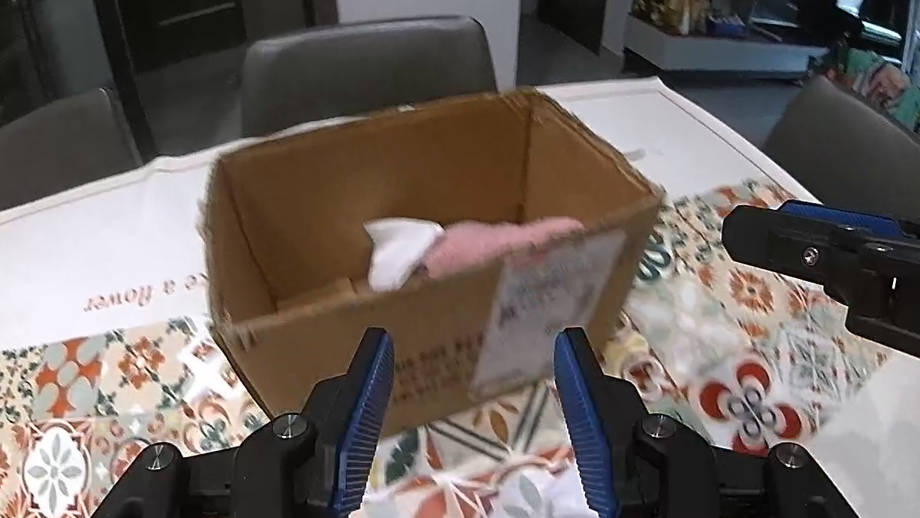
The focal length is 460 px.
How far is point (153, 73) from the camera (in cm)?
265.9
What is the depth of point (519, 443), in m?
0.280
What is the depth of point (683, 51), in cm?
218.7
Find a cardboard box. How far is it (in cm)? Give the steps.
Pixel: (289, 204)
Edge pixels: (400, 110), (471, 405)
Apparent size = sqrt((471 - 400)^2 + (405 - 110)^2) = 303 px
Actual size: about 20.0 cm
Distance = focal length * actual size / apparent size = 460 * 20.0 / 303 = 30.4 cm
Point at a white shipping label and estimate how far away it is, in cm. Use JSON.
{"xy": [547, 289], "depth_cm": 23.5}
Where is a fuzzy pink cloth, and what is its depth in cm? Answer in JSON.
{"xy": [469, 242], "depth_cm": 30.3}
